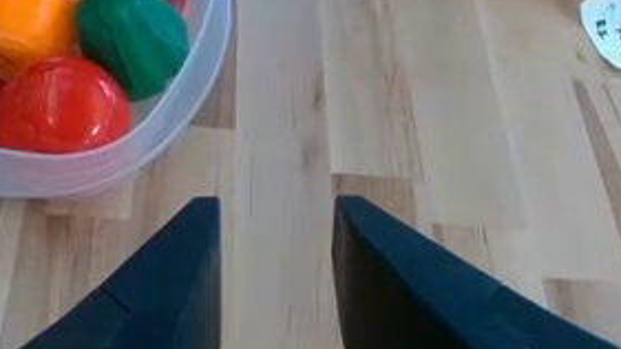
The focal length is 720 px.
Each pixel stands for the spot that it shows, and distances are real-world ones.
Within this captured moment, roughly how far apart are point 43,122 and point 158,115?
4.7cm

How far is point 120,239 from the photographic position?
29.0cm

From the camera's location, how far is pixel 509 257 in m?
0.332

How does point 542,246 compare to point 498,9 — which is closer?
point 542,246

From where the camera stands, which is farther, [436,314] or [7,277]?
[7,277]

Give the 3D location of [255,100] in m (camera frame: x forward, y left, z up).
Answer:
(0.340, 0.027, 0.036)

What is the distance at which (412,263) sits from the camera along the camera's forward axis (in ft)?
0.274

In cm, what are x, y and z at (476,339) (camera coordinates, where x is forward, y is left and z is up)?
(6.7, -1.4, -1.4)

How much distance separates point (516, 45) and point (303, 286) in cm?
18.9

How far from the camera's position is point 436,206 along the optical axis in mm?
336

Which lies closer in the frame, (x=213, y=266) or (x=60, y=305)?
(x=213, y=266)

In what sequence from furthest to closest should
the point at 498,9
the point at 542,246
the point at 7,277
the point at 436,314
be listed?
the point at 498,9 > the point at 542,246 > the point at 7,277 > the point at 436,314

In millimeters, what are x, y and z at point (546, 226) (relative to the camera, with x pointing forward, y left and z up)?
(345, -105, -22)

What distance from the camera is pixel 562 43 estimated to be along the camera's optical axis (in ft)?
1.338

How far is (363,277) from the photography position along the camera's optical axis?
9.1 cm

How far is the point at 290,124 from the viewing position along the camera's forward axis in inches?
13.32

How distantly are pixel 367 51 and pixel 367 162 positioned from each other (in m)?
0.066

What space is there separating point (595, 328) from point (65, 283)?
0.722 feet

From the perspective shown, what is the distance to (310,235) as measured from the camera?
1.026 feet

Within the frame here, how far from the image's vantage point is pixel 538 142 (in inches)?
14.50

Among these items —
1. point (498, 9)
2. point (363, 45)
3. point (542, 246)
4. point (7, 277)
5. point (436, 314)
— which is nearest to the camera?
point (436, 314)

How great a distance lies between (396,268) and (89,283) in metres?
0.220

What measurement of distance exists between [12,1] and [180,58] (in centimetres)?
7.3
